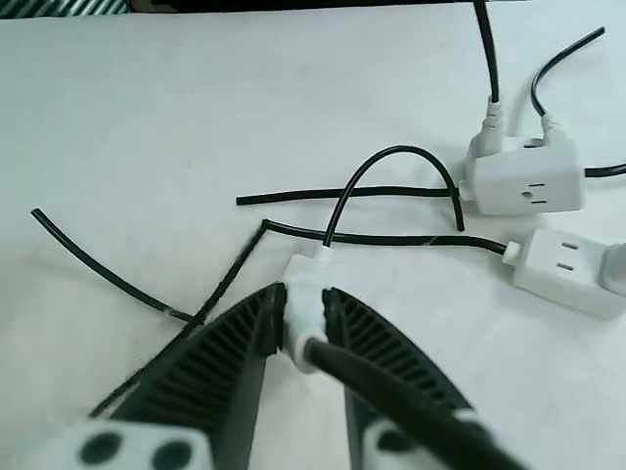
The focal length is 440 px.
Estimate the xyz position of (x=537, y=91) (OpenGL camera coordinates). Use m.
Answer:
(0.138, 0.093, -0.286)

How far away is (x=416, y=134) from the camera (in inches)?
11.04

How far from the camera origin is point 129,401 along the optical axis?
84mm

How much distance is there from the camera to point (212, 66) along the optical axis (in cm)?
33.8

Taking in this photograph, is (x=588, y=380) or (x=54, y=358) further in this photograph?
(x=54, y=358)

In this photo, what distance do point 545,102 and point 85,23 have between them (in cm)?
38.0

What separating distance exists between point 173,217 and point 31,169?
11.9cm

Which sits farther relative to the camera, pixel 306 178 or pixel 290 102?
pixel 290 102

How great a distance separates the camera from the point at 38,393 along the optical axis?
0.22 m

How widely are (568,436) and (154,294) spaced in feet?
0.69

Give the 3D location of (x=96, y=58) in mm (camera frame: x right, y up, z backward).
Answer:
(-185, 144, -360)

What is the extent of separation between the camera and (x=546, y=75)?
292mm

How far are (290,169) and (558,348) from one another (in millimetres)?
175

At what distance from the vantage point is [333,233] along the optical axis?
235 millimetres

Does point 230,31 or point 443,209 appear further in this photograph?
point 230,31

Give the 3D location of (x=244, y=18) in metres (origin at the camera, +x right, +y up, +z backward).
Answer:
(-0.066, 0.179, -0.364)

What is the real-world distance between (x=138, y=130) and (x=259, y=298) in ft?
0.77

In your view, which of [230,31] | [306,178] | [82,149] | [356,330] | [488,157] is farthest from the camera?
[230,31]

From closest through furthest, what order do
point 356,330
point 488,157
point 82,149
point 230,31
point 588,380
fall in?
point 356,330
point 588,380
point 488,157
point 82,149
point 230,31

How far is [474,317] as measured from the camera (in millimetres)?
216

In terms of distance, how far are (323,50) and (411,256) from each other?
18.4 cm

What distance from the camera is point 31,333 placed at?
0.24 m

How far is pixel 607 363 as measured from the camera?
0.20m
